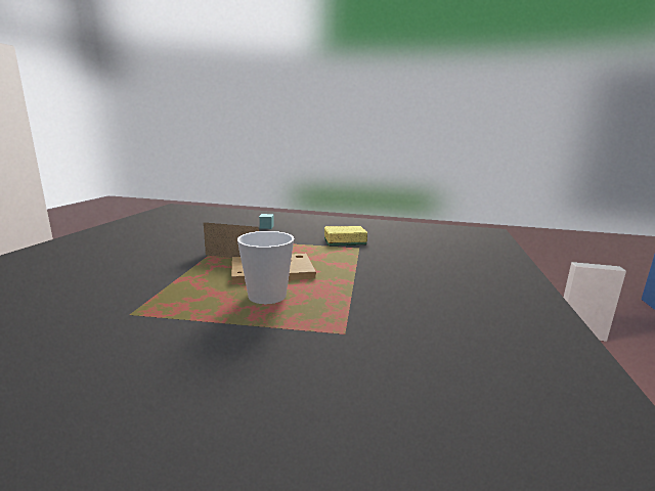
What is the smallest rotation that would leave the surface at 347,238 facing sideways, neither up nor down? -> approximately 1°
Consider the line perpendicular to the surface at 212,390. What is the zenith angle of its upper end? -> approximately 0°
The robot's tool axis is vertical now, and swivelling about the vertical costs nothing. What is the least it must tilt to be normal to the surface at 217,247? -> approximately 90°
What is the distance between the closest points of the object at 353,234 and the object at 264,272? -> approximately 244 millimeters
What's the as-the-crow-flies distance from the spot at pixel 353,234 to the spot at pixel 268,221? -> approximately 239 millimeters
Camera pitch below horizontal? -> approximately 17°
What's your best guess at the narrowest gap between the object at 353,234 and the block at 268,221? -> approximately 154 millimeters
